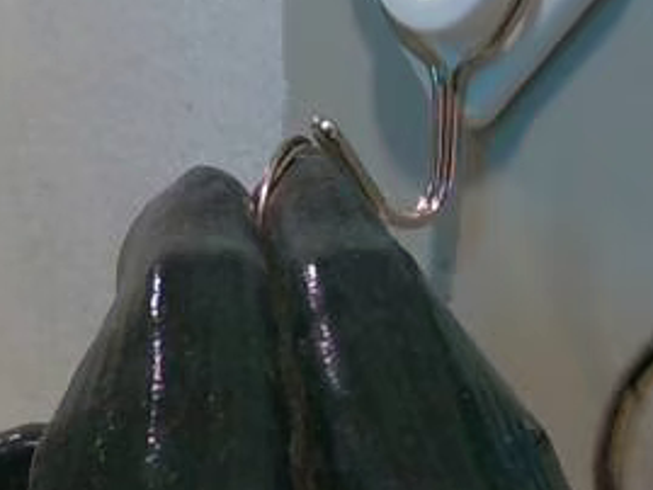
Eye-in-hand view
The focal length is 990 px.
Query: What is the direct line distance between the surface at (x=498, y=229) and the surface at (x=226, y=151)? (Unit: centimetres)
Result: Around 8.8 centimetres.
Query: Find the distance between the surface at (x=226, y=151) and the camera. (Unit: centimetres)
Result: Around 21.3 centimetres.
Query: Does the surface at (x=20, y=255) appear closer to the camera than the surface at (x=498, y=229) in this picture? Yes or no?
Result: No.
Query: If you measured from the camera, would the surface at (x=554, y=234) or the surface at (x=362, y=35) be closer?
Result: The surface at (x=554, y=234).
